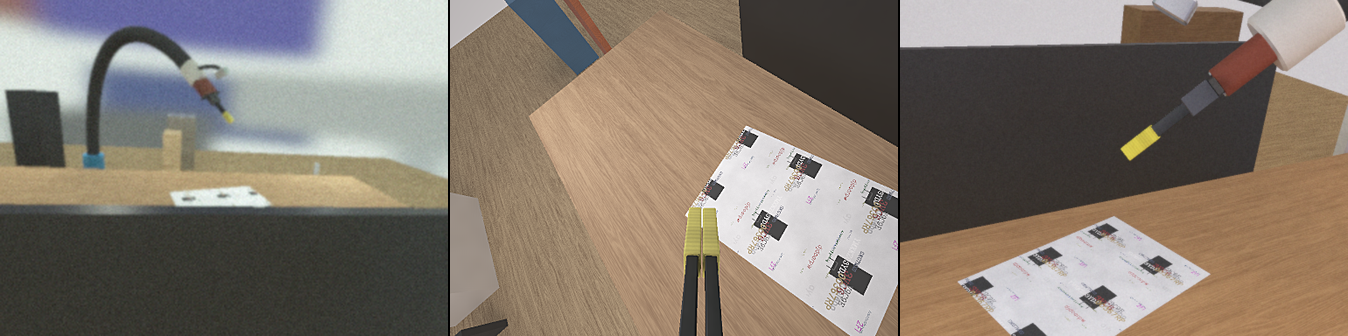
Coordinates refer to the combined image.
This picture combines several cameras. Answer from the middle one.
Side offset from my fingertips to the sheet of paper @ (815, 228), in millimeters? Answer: 173 mm to the right.
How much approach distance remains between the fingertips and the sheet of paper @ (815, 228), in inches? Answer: Approx. 6.4 in.
